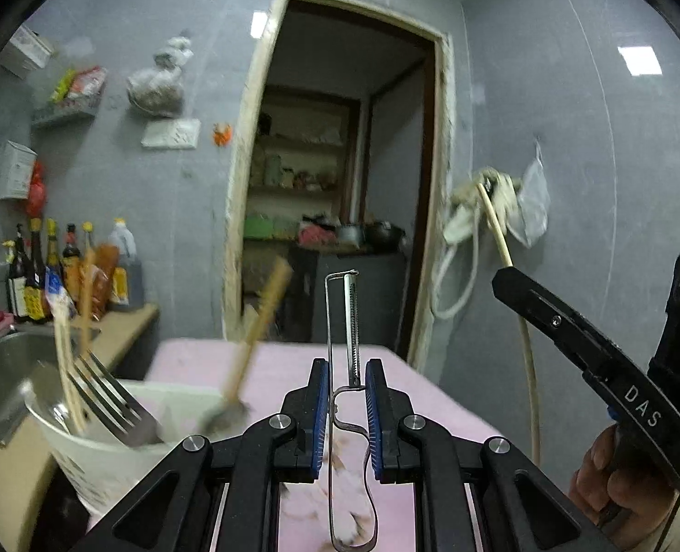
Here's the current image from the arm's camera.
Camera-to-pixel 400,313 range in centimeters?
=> around 148.5 centimeters
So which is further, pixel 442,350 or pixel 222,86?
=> pixel 442,350
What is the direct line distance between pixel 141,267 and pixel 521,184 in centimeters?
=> around 118.0 centimeters
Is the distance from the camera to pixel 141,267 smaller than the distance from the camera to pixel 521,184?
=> yes
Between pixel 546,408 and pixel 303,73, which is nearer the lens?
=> pixel 546,408
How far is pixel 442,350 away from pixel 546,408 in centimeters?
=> around 52.8 centimeters
